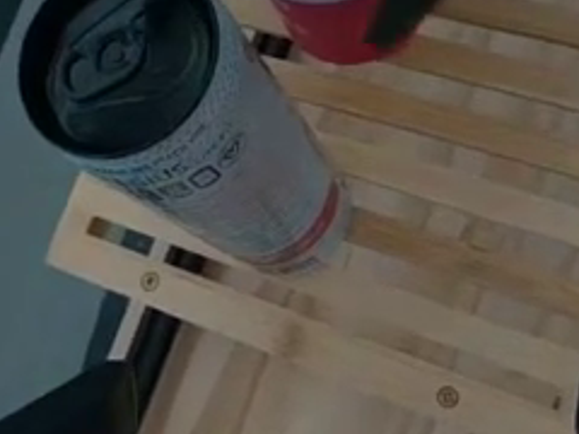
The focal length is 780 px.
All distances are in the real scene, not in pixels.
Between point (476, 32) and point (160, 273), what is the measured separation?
0.173 meters

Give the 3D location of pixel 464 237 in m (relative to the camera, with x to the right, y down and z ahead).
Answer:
(0.071, 0.009, 0.316)

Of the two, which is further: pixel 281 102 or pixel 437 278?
pixel 437 278

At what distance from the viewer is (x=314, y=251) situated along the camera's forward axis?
304 mm

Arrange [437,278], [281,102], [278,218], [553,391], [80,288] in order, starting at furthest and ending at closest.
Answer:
[80,288]
[437,278]
[553,391]
[278,218]
[281,102]

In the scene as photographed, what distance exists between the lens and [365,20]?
30.8 cm

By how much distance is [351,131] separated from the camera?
1.118 ft

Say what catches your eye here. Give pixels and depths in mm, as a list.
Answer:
- grey-white can [179,109]: 189 mm

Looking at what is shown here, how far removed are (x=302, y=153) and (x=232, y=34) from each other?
57 millimetres

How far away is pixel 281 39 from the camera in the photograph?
0.369 m

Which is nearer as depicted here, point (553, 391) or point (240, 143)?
point (240, 143)

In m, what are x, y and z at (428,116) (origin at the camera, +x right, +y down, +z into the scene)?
(0.058, -0.042, 0.331)

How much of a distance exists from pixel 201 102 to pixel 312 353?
15.9 cm

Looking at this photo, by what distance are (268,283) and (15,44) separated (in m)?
1.525

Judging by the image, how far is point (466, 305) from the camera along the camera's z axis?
30.9 cm

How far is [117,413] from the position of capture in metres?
0.092

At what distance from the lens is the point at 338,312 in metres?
0.323

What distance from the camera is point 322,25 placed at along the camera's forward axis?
31.0 cm
